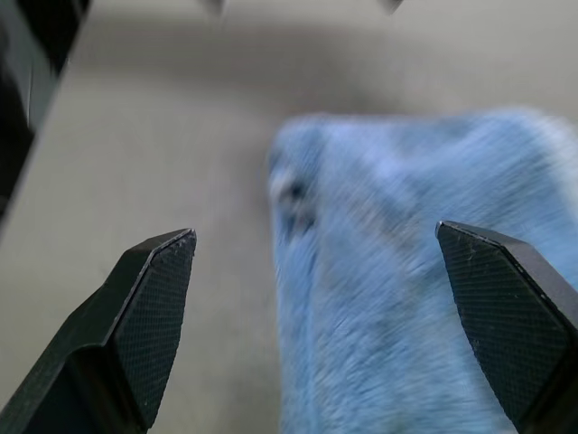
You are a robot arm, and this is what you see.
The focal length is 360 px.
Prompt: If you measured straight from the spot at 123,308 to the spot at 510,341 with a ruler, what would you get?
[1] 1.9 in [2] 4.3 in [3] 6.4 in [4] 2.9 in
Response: [4]

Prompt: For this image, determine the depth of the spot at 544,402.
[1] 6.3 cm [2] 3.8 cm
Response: [1]

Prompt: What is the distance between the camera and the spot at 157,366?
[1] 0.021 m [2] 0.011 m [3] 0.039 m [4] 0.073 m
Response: [4]

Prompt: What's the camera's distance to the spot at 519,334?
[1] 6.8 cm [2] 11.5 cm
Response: [1]

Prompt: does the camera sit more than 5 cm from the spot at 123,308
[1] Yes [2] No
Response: [1]

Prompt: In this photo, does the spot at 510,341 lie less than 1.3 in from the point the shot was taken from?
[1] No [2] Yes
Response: [1]

